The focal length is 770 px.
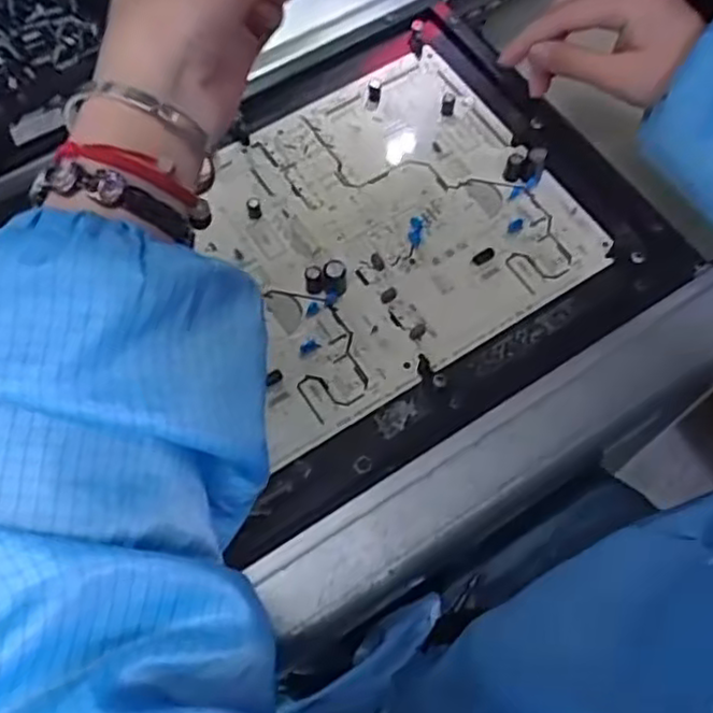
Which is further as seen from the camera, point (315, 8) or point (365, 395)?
point (315, 8)

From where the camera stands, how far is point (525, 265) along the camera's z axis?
45.8 centimetres

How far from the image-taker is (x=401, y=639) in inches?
20.70

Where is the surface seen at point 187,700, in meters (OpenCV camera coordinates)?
(-0.054, 0.110, 0.243)

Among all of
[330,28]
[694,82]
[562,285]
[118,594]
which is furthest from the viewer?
[330,28]

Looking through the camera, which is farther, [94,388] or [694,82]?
[694,82]

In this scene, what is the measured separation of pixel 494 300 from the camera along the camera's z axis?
446 millimetres

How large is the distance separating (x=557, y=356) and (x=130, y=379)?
259mm

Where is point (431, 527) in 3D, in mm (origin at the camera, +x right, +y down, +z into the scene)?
(37, 84, 376)

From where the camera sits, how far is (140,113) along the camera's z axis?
0.27 metres

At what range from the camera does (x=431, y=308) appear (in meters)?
0.44

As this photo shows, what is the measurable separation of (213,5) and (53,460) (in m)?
0.18

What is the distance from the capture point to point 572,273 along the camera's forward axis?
455mm

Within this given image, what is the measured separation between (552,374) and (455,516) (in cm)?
9.9

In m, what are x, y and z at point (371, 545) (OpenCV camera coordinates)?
(0.007, 0.093, 0.373)

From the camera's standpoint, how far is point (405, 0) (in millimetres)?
555

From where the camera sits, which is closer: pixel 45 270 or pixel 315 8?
pixel 45 270

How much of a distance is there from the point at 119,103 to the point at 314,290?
0.629ft

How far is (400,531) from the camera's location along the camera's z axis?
376 mm

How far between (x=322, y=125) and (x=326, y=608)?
304 mm

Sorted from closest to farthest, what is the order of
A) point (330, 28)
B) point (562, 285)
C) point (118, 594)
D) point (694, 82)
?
point (118, 594)
point (694, 82)
point (562, 285)
point (330, 28)

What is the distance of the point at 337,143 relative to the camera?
49.7 centimetres

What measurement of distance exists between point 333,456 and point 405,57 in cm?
28.9
